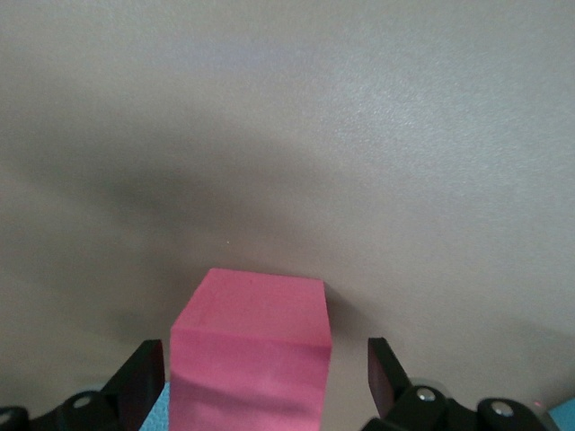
Prompt: Point to the red-pink block.
Response: (x=252, y=355)

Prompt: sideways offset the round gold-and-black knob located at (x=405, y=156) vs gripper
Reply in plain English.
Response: I can't spot any round gold-and-black knob.

